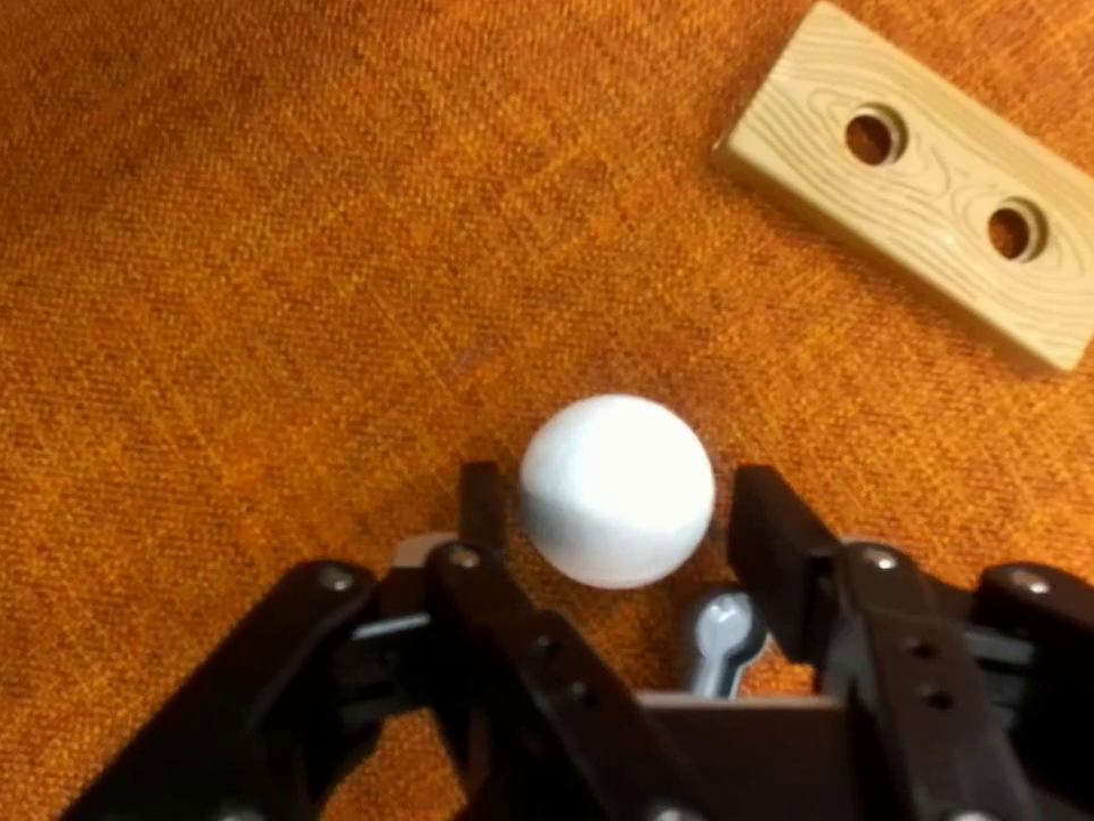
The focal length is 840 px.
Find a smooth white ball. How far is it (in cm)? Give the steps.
Position in the image: (618, 493)
Opposite edges: (607, 394), (627, 588)
Size in the image = sqrt((627 - 607)**2 + (588 - 394)**2) = 195 px
Physical size ~ 3.7 cm
Depth = focal length * physical size / size in the image = 840 * 3.7 / 195 = 15.9 cm
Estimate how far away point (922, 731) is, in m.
0.082
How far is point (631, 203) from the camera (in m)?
0.191
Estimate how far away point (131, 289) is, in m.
0.182
